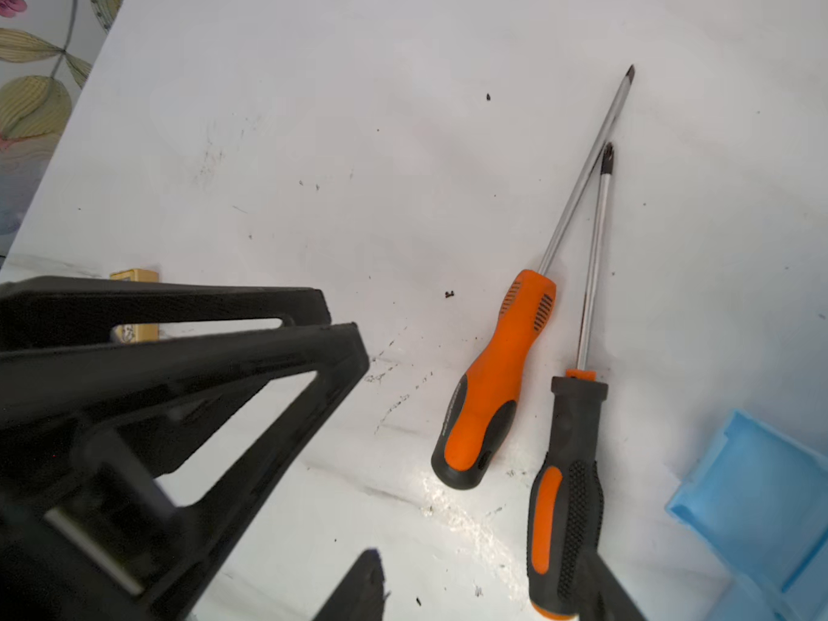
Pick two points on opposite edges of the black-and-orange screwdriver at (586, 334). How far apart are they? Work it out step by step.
Real size ~ 19.8 cm
Edge pixels: (553, 618), (610, 143)
Size in pixels = sqrt((610 - 553)**2 + (618 - 143)**2) = 478 px
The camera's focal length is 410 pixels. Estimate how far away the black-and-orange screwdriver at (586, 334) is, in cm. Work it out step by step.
Depth = focal length * real size / size in pixels = 410 * 19.8 / 478 = 17.0 cm
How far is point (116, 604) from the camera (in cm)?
8.6
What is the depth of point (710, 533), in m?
0.154
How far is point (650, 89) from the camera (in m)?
0.191
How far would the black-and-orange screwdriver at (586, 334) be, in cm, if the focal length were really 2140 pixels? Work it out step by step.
Depth = focal length * real size / size in pixels = 2140 * 19.8 / 478 = 88.6 cm
